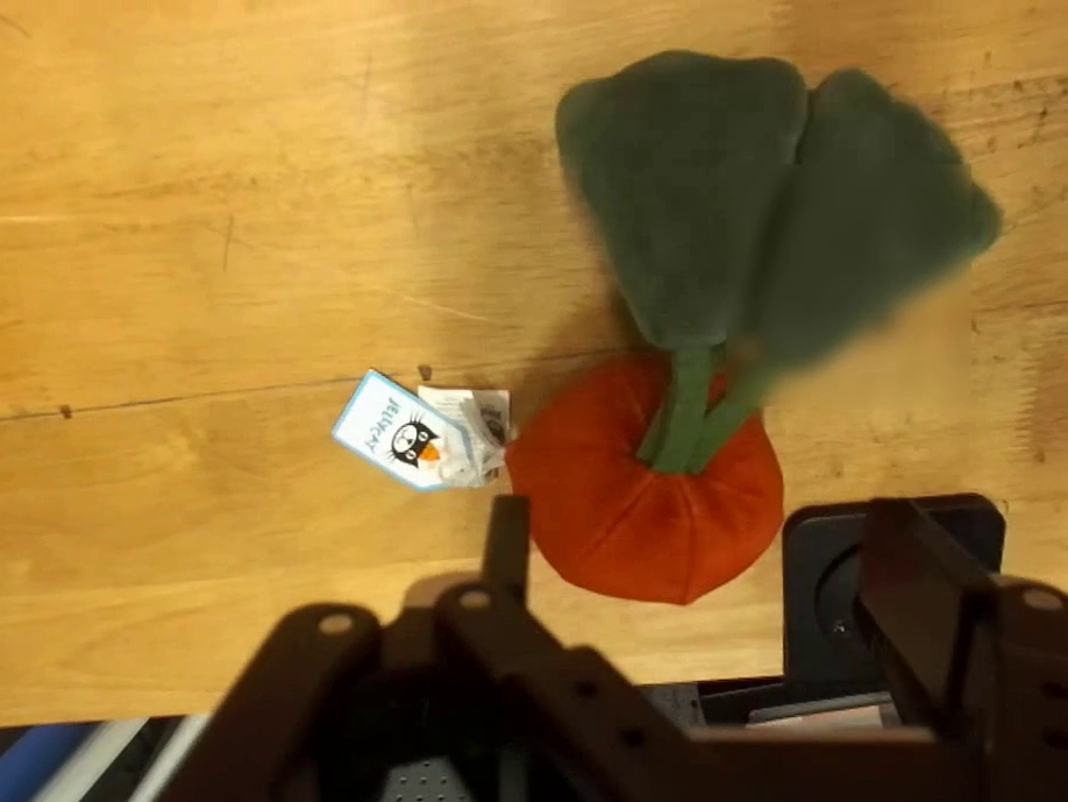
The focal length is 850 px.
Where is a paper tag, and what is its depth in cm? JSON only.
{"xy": [393, 428], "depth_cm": 30.6}
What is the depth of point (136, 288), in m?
0.290
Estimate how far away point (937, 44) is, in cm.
24.2
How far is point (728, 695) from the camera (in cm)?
35.4
